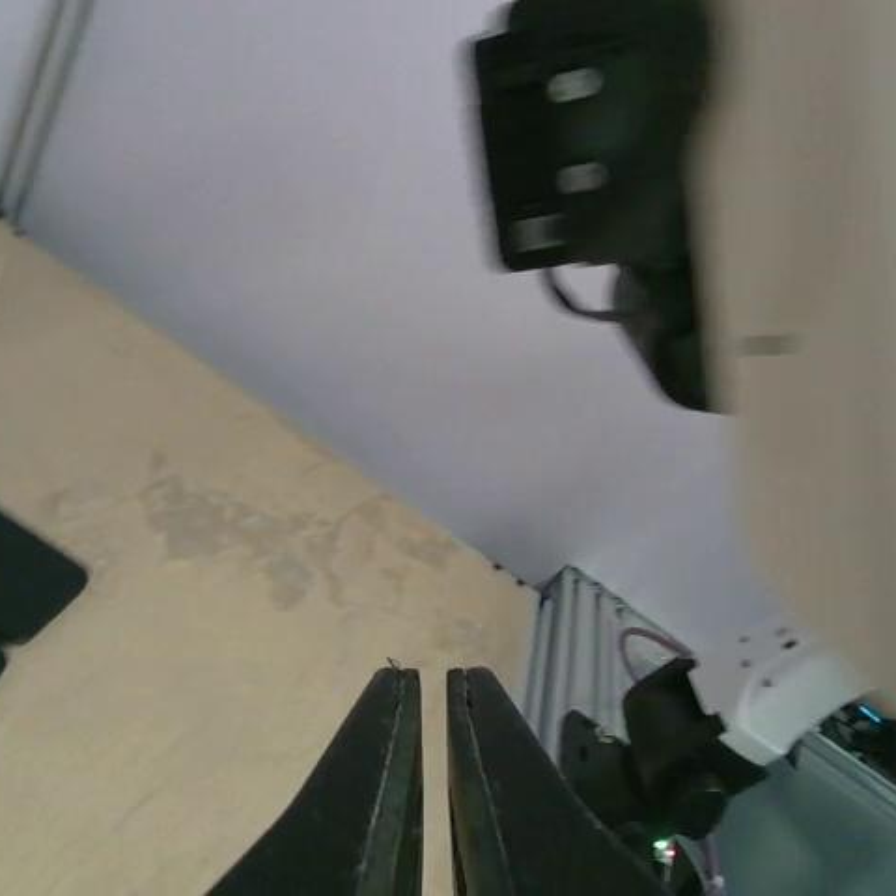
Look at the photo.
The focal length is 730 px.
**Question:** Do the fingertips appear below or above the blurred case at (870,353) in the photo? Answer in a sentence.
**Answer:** In the photo, the fingertips are below the blurred case at (870,353).

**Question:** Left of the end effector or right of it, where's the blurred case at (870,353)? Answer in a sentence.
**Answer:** To line up with the blurred case at (870,353), the gripper must shift right.

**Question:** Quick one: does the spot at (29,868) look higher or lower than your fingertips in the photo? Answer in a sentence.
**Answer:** The spot at (29,868) is lower in the photo.

